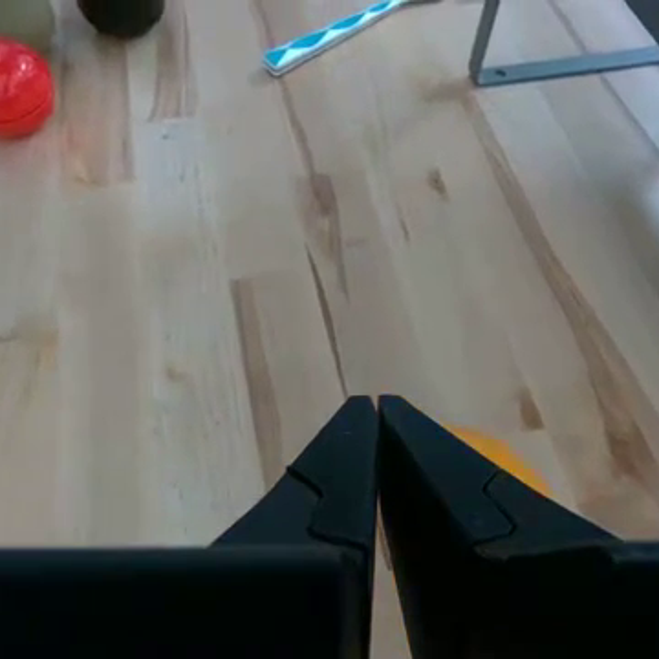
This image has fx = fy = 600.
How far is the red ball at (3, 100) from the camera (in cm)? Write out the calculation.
Physical span ≈ 5.4 cm
Endpoints: (3, 39), (3, 136)
Span in the image = 136 - 39 = 97 px
Distance from the camera = focal length * physical span / span in the image = 600 * 5.4 / 97 = 33.4 cm
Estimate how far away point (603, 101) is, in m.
0.386
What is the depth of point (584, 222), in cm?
33.6
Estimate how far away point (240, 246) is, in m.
0.323
